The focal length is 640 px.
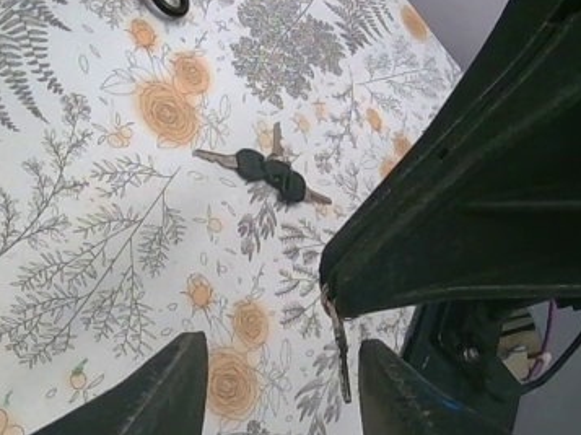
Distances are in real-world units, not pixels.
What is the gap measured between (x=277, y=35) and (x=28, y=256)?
0.286 m

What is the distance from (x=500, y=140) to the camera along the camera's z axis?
13.5cm

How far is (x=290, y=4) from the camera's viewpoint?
1.773 feet

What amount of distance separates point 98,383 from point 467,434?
0.256 metres

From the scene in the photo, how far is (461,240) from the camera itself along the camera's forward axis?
14.8cm

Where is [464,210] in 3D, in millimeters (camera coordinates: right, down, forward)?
(39, -1, 144)

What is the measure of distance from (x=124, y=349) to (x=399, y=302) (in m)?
0.210

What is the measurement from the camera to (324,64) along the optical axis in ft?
1.775

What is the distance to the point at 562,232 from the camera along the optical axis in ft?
0.514

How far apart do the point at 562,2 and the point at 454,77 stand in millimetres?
575

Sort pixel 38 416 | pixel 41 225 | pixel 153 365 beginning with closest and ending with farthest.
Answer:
1. pixel 153 365
2. pixel 38 416
3. pixel 41 225

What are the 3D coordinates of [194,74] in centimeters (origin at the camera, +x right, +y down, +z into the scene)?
(-6.4, -9.5, 43.5)

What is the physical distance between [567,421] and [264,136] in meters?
0.396

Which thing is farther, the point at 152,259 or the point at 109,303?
the point at 152,259

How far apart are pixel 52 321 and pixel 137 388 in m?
0.220

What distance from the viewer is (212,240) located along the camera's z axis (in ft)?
1.277

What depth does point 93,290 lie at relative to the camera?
32.4 cm

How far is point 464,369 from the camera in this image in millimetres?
504

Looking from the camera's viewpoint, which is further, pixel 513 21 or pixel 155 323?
pixel 155 323

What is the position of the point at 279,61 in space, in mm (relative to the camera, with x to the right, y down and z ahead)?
(-9, -119, 503)

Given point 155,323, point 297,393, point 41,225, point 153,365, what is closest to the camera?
point 153,365

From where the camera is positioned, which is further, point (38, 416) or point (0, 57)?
point (0, 57)

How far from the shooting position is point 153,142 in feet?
1.276
